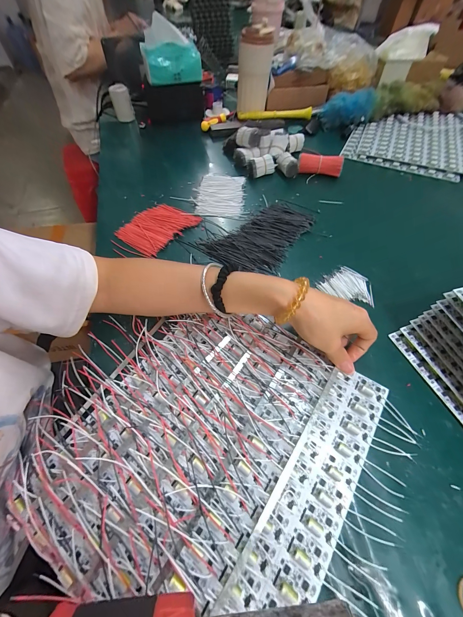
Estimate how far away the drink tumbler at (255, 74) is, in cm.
60.4
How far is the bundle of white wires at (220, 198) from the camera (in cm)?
46.6
